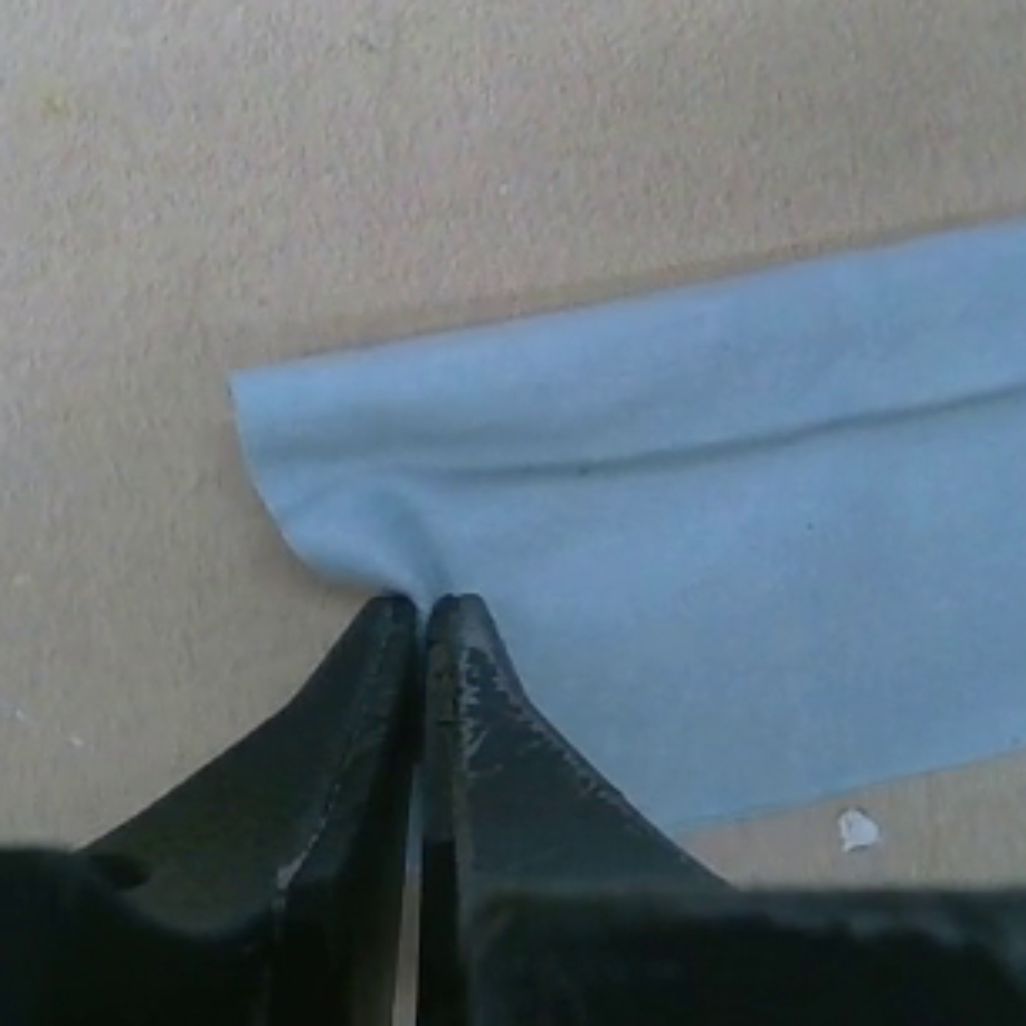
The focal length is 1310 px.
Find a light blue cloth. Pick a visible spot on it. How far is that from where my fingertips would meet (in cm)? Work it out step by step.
Where the fingertips would meet: at (424, 626), depth ≈ 14.8 cm
Light blue cloth: at (826, 528), depth ≈ 16.0 cm
Forward = object depth − fingertip depth = 16.0 − 14.8 = 1.2 cm
Right of the fingertips ≈ 4.9 cm
Down from the fingertips ≈ -1.0 cm
Distance = √(forward² + right² + down²) = √(1.2² + 4.9² + (-1.0)²) = 5.1 cm
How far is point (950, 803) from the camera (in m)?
0.166
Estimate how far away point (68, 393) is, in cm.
14.5
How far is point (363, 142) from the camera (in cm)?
14.9
